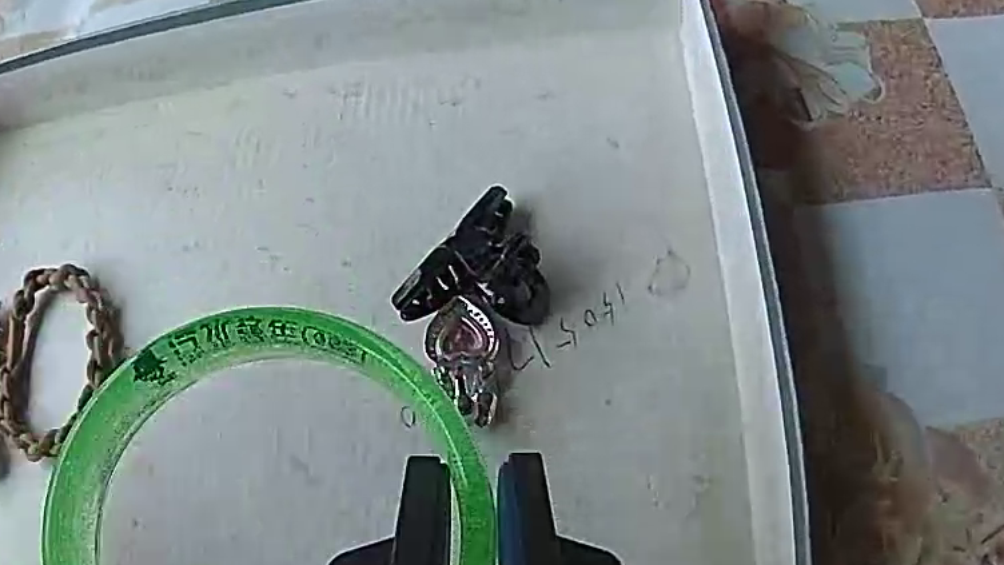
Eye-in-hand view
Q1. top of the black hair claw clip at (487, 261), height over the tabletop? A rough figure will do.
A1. 2 cm

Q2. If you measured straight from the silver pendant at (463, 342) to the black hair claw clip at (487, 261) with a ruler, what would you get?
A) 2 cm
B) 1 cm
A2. A

